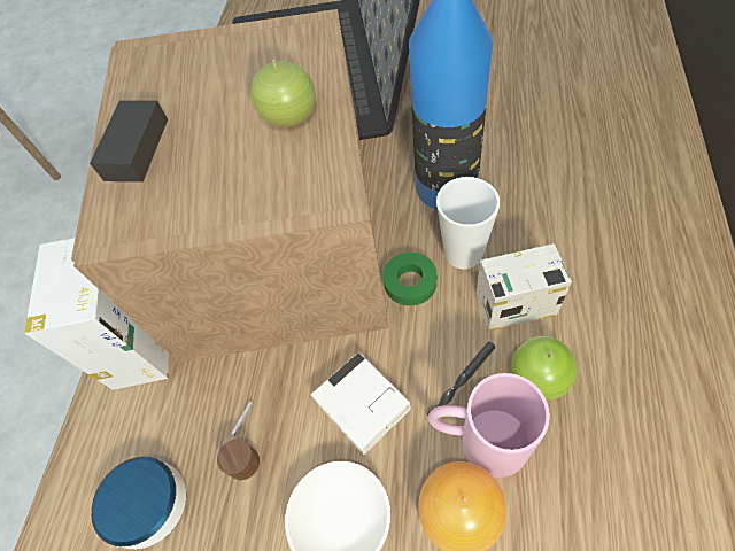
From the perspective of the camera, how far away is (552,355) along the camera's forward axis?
0.55 metres

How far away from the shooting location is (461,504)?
48.0 centimetres

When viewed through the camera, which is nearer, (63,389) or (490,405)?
(490,405)

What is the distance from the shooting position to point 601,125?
791mm

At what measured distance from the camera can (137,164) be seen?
0.51 meters

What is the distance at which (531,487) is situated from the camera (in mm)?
551

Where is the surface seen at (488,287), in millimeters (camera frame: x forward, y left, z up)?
(591, -134, -13)

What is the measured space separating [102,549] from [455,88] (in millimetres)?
596

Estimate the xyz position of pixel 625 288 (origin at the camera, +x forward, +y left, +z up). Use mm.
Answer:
(652, -320, -16)

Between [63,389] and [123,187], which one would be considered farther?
[63,389]

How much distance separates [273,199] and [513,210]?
14.55 inches

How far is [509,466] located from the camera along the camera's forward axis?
0.51 metres

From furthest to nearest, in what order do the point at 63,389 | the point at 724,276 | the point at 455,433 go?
the point at 63,389
the point at 724,276
the point at 455,433

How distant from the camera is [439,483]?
1.634ft

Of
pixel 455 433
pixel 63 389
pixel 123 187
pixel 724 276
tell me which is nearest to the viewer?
pixel 123 187

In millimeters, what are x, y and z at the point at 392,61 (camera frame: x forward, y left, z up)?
(758, -36, 300)

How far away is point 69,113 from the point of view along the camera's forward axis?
7.033 ft

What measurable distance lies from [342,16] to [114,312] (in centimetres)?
67.4

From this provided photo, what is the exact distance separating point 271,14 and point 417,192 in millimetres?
489

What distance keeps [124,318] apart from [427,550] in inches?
15.28

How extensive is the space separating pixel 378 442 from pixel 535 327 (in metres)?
0.23

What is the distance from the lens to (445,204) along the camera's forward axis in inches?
25.42
